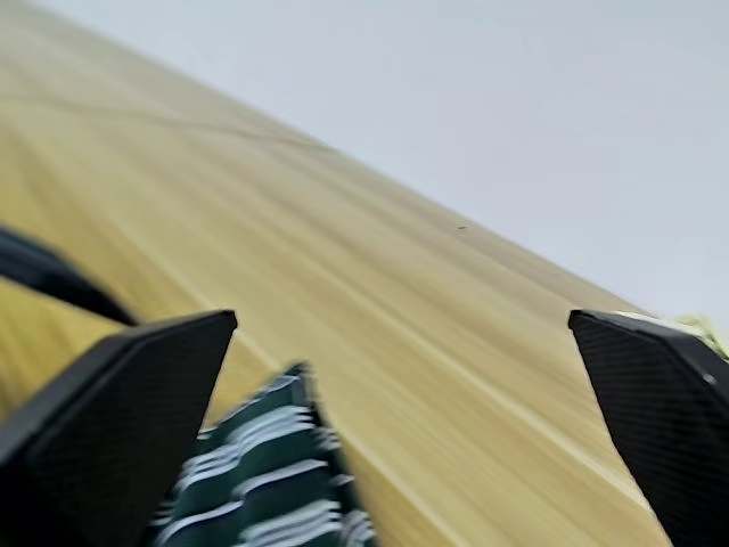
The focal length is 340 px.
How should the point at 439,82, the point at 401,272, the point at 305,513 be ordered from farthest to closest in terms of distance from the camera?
the point at 439,82
the point at 401,272
the point at 305,513

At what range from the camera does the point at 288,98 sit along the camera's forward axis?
0.717 metres

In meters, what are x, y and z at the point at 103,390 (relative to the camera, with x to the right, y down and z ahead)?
(-0.041, 0.015, 0.052)

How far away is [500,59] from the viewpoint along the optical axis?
1.688 ft

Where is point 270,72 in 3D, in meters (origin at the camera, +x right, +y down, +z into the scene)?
(-0.212, -0.448, 0.708)

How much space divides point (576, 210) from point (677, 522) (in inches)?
21.70

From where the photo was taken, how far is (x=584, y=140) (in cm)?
49.1

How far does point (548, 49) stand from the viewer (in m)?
0.480

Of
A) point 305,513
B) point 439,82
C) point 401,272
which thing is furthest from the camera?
point 439,82

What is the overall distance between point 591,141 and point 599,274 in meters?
0.192

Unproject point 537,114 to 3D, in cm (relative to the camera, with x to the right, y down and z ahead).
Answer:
(24.1, -26.2, 51.3)

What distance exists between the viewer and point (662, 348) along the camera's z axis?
6.2 cm

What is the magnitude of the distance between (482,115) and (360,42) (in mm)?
256

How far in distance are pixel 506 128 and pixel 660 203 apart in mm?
237

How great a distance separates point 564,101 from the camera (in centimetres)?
49.0

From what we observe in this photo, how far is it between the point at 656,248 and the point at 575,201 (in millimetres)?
125

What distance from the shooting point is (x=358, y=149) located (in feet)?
2.244

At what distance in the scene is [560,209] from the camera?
534 millimetres

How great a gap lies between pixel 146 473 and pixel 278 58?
2.670 ft

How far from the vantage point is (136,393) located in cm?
5.9

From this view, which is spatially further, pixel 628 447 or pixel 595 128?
pixel 595 128

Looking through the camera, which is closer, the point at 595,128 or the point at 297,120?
the point at 595,128
